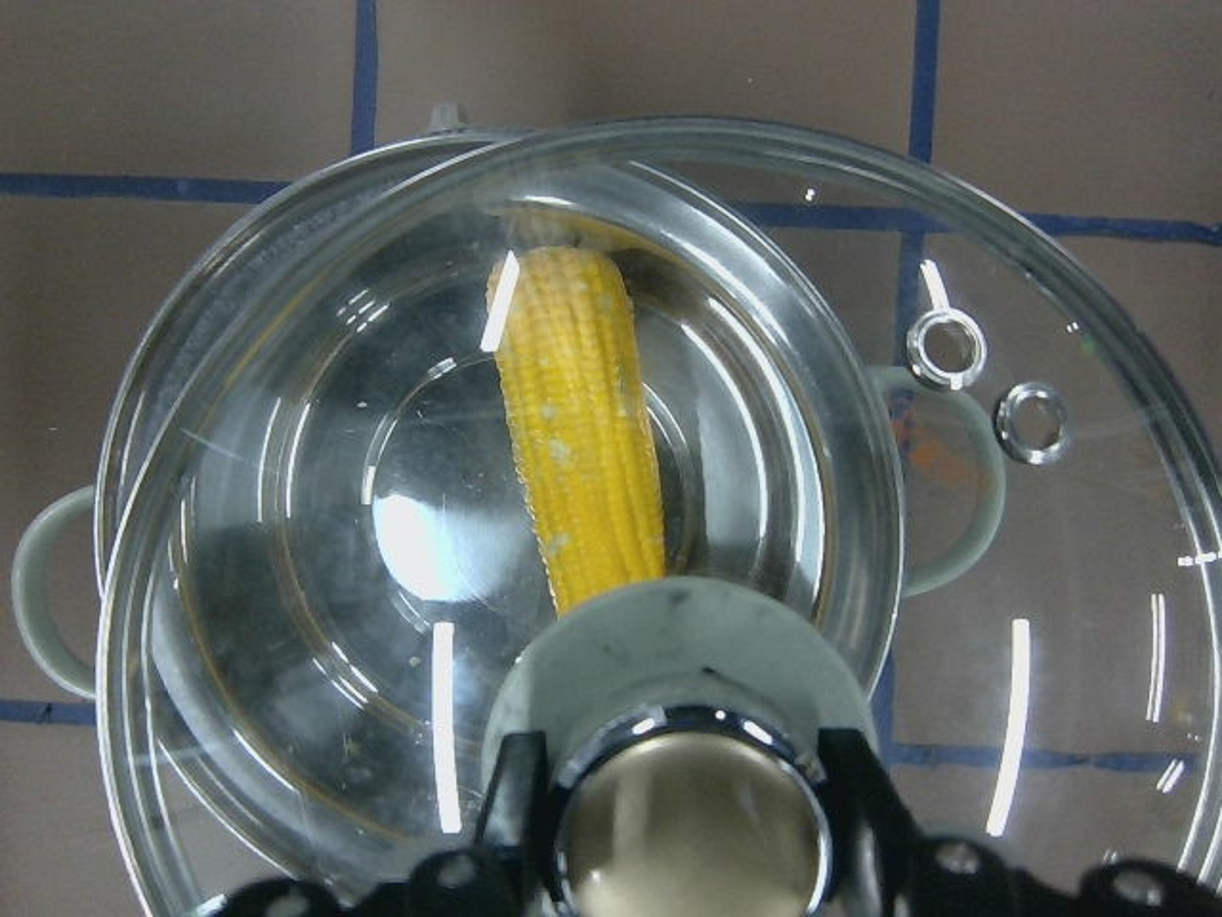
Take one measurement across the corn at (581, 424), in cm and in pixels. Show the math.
True size ≈ 4.7 cm
Edge pixels: (512, 438), (645, 413)
Size in pixels = √((645 - 512)² + (438 - 413)²) = 135 px
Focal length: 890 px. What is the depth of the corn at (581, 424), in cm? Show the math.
Distance from the camera = focal length × true size / size in pixels = 890 × 4.7 / 135 = 31.0 cm
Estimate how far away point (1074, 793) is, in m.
0.41
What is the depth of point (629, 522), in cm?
30.5
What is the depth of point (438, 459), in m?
0.30
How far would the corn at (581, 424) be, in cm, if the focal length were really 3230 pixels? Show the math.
Distance from the camera = focal length × true size / size in pixels = 3230 × 4.7 / 135 = 112.5 cm
